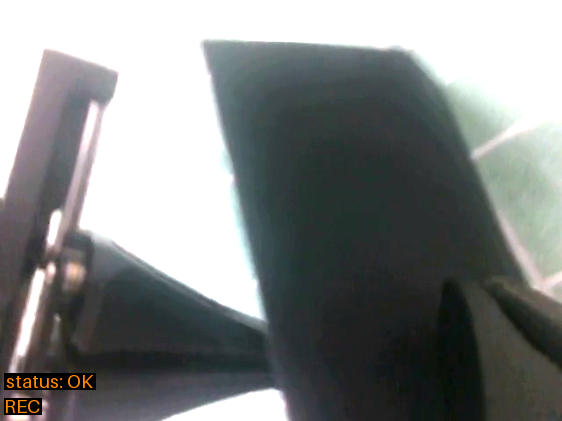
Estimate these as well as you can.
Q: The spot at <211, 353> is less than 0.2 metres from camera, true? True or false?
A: True.
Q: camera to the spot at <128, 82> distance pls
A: 0.295 metres.
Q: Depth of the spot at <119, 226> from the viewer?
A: 0.286 metres.
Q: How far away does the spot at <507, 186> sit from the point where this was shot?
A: 0.190 metres.
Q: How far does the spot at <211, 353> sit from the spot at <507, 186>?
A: 0.118 metres.
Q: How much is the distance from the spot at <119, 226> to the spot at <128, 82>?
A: 0.079 metres.
